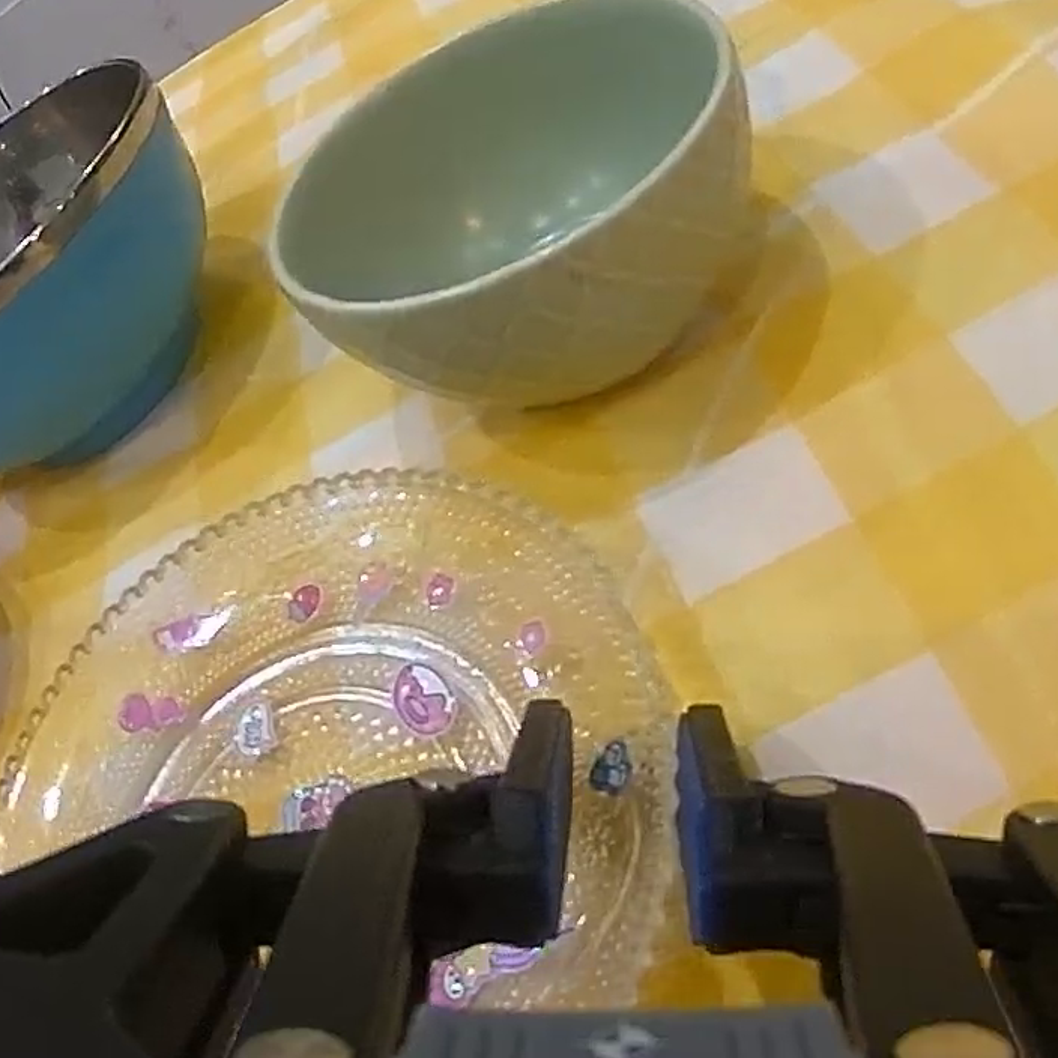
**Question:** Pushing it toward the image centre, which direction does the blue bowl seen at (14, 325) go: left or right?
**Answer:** right

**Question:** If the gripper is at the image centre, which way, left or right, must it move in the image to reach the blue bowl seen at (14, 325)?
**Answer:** left

